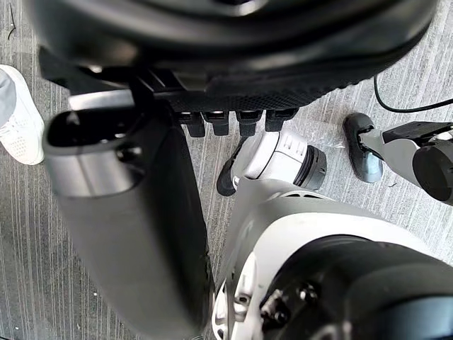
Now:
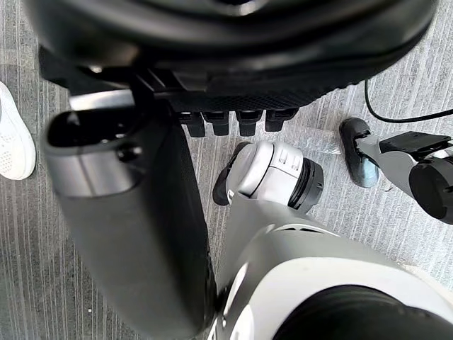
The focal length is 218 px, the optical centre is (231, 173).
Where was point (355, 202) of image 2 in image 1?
[358, 197]
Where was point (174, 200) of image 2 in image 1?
on the gripper
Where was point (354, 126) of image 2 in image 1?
[358, 121]
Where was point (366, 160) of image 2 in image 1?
[369, 154]
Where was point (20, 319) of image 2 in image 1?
[27, 300]
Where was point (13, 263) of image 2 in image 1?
[23, 246]
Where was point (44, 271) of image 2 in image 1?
[53, 254]
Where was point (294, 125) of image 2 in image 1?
[300, 118]
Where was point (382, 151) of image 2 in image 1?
[386, 141]
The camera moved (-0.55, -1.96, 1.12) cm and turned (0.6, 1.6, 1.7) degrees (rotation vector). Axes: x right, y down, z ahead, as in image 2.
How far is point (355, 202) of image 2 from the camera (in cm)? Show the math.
In image 1: (358, 197)
Lens distortion: small
With the camera's turn undone = (358, 197) rotated by (-0.6, -1.6, -1.7) degrees = (351, 195)
Parallax in y = 195 - 202 = -7 px, too small to triangulate
Depth by eye ~ 65.7 cm
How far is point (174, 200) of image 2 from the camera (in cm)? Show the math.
In image 1: it moves with the camera, so can't triangulate
Depth by eye ~ 6.1 cm
